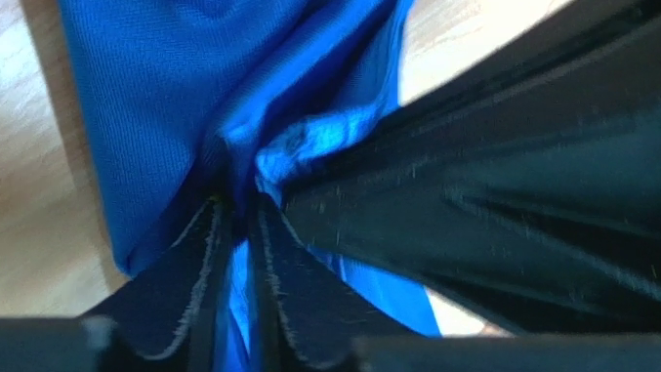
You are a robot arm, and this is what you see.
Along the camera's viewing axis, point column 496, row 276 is 12.2 cm out.
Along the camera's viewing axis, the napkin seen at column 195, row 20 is 12.7 cm out.
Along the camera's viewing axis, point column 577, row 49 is 10.4 cm out.
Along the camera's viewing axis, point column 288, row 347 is 6.8 cm out.
